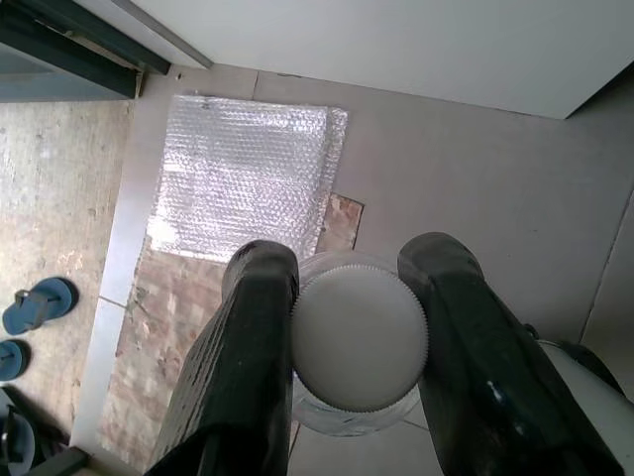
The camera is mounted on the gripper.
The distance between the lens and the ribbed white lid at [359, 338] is 3 in.
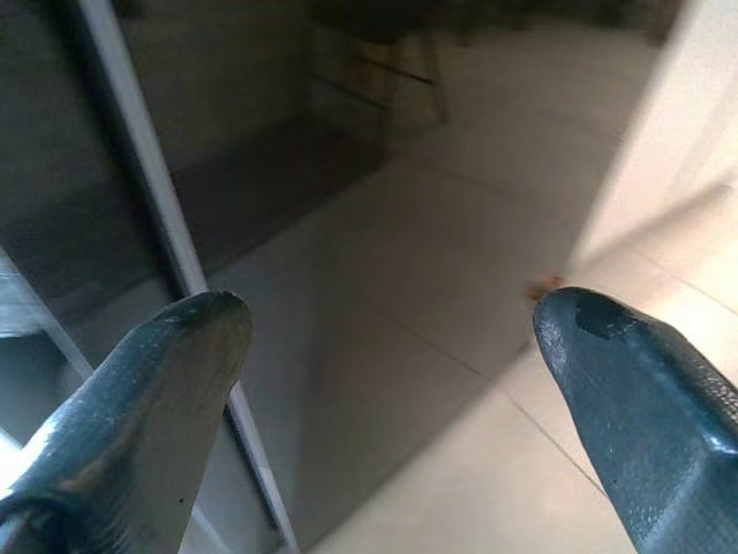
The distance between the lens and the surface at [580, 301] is 3 in.
